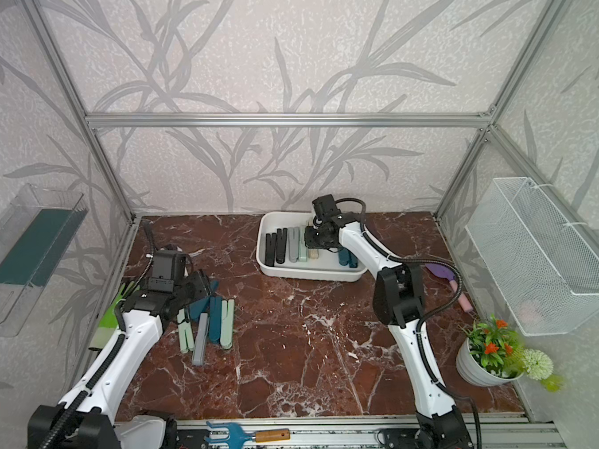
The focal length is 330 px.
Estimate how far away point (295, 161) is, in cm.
110.5
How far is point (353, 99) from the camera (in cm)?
93.9
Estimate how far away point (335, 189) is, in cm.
119.1
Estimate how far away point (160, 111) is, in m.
0.958
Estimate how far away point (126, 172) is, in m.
1.119
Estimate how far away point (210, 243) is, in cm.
115.0
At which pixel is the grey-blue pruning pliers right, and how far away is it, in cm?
(294, 234), 113.7 cm
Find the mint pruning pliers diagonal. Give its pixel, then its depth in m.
(305, 253), 1.076 m
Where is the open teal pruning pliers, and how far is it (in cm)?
(213, 303), 96.8 cm
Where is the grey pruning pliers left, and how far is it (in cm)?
(198, 354), 86.5 cm
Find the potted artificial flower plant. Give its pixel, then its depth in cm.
(491, 354), 74.2 cm
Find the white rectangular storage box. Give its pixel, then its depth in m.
(283, 251), 1.098 m
